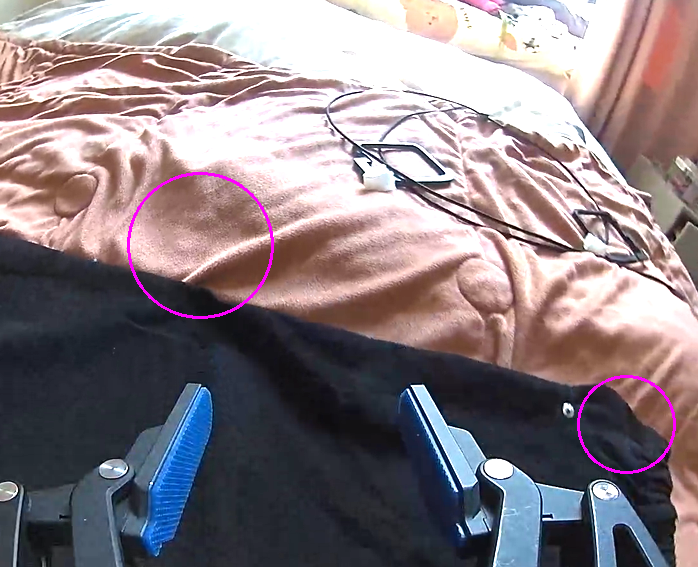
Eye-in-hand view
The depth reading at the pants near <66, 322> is 22.9 centimeters.
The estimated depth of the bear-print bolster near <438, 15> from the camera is 104.1 centimeters.
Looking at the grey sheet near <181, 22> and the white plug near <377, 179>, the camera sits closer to the white plug.
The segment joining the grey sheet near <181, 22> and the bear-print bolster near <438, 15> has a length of 81.4 centimeters.
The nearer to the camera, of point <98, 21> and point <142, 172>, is point <142, 172>.
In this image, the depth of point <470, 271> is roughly 31.5 centimeters.
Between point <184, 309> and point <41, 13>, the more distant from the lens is point <41, 13>.
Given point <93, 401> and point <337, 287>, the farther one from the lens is point <337, 287>.
